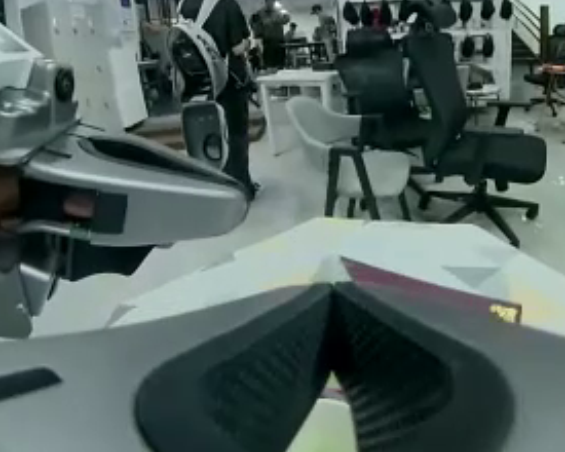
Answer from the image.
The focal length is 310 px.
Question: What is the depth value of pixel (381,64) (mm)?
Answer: 1883 mm

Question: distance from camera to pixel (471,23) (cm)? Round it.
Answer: 249 cm

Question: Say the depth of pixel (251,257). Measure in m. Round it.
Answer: 0.50 m

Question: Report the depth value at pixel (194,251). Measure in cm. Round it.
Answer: 182 cm

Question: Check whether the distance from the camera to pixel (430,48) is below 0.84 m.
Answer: no

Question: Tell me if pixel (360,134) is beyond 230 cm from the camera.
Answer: no

